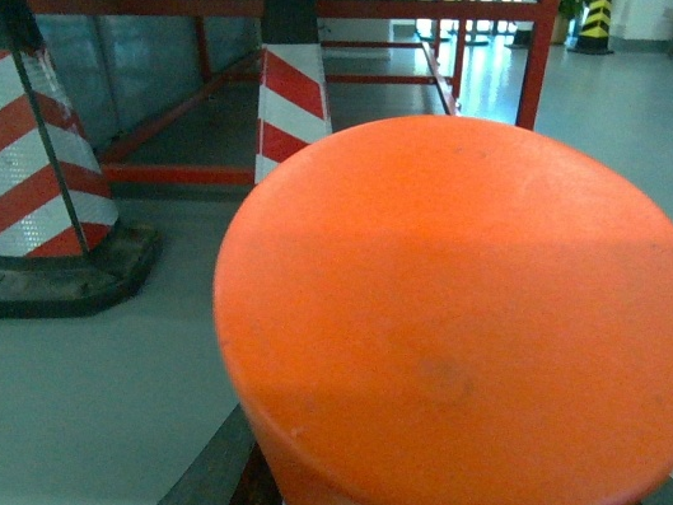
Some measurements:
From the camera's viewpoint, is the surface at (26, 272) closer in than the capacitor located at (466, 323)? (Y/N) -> N
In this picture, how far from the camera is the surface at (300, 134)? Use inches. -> 40.1 in
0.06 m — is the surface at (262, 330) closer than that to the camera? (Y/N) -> N
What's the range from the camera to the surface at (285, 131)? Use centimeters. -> 101.4 cm
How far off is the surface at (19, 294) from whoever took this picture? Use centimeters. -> 105.6 cm
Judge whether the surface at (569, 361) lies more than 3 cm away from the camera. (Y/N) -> Y
